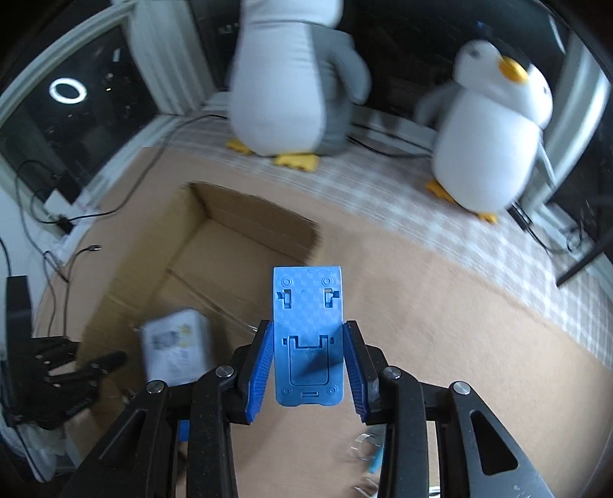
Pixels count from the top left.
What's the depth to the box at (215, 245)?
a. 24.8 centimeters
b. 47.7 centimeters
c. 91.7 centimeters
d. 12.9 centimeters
a
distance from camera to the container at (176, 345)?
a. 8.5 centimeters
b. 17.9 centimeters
b
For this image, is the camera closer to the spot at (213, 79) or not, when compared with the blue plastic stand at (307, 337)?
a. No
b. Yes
a
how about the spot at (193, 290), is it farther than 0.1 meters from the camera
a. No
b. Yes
b
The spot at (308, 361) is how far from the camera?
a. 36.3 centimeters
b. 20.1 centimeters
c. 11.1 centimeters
c
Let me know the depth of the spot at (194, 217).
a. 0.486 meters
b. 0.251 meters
b
